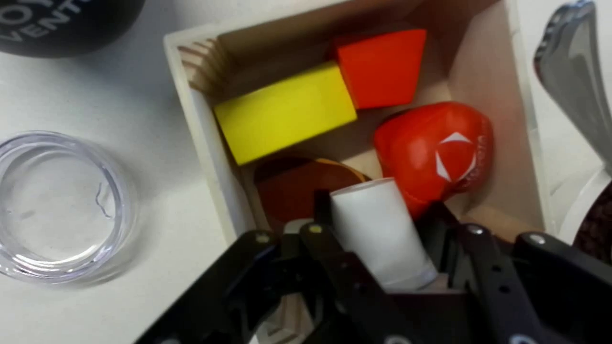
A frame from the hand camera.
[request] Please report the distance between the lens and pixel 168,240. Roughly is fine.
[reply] Its depth is about 8 in.
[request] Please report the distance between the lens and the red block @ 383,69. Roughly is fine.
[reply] Its depth is about 6 in.
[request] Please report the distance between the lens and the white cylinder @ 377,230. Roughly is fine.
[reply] Its depth is about 6 in.
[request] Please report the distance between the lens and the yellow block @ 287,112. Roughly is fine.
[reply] Its depth is about 6 in.
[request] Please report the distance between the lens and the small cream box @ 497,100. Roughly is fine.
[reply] Its depth is about 6 in.
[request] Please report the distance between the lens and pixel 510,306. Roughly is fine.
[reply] Its depth is about 3 in.
